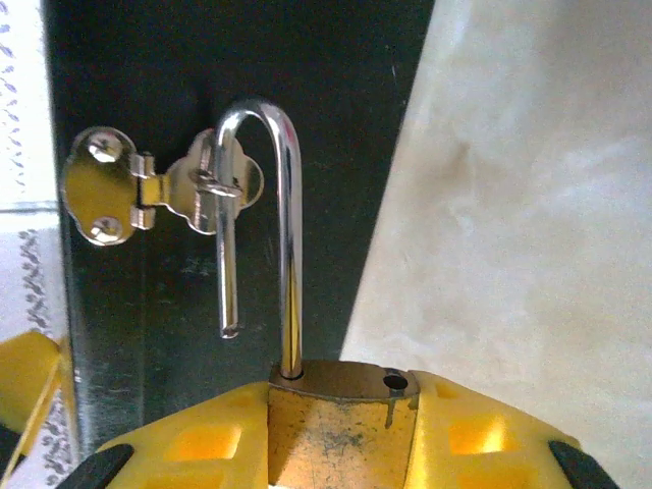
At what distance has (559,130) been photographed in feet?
0.275

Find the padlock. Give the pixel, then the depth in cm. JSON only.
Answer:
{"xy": [336, 409], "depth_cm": 7.7}

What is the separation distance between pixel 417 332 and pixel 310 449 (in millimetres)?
54

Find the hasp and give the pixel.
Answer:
(154,187)

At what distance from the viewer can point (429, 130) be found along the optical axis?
11.0 centimetres

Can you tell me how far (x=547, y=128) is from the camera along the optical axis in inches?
3.38

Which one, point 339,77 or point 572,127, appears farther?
point 339,77

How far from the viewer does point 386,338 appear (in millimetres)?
132

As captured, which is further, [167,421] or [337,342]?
[337,342]

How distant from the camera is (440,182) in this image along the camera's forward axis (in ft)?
0.357

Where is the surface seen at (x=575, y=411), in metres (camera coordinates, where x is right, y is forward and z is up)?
(0.054, 0.087, -0.036)

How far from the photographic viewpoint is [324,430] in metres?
0.078

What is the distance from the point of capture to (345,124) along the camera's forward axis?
112mm

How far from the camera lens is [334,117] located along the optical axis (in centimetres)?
11.0

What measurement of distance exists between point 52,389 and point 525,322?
0.170m

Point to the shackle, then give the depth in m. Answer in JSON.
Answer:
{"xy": [290, 256], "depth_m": 0.078}

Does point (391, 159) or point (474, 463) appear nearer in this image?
point (474, 463)

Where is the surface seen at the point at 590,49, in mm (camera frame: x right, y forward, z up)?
(52, 78, 39)

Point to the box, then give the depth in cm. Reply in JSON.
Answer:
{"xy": [346, 122], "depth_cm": 11.1}

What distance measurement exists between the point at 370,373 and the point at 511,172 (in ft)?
0.185

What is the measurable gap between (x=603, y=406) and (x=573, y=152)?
53 mm
